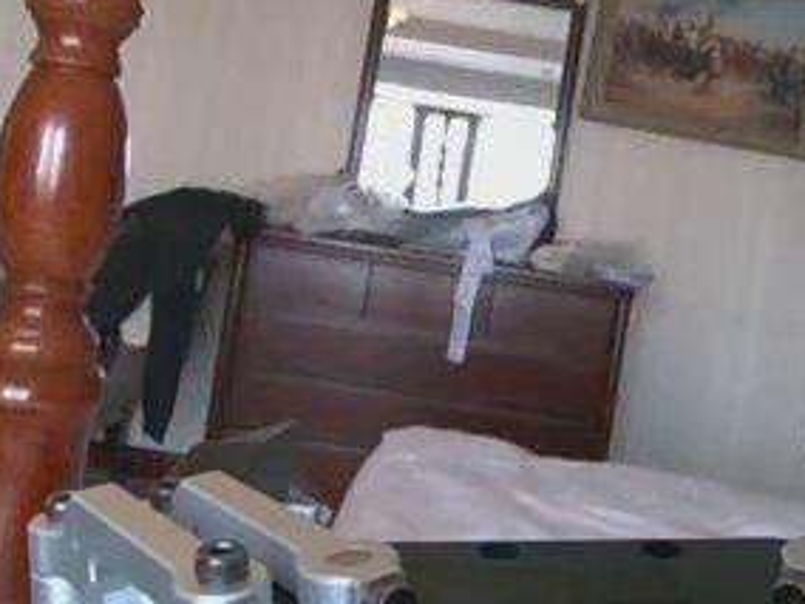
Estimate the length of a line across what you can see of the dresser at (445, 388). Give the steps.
Physical size ≈ 115.4 cm
Opposite edges: (218, 354), (610, 414)
Size in the image = √((610 − 218)² + (414 − 354)²) = 397 px
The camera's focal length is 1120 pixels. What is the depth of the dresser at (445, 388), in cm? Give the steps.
Distance = focal length × physical size ÷ size in the image = 1120 × 115.4 ÷ 397 = 325.6 cm
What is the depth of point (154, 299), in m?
2.885
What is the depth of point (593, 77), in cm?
376.8
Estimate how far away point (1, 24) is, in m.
3.754
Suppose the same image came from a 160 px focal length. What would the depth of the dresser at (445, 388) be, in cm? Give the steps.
Distance = focal length × physical size ÷ size in the image = 160 × 115.4 ÷ 397 = 46.5 cm
